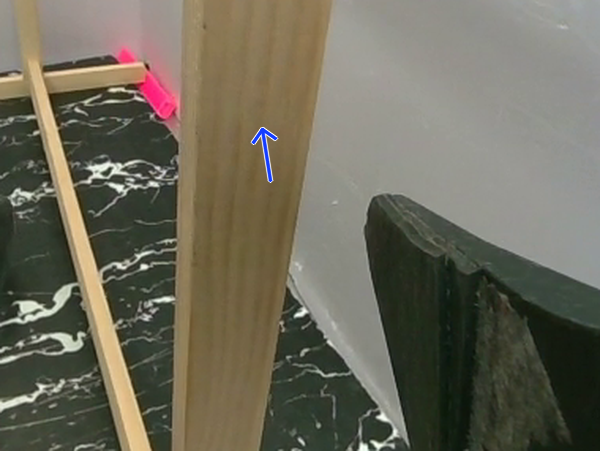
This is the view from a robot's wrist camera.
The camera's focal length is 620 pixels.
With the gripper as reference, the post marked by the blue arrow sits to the right.
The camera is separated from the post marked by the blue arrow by 11.5 centimetres.
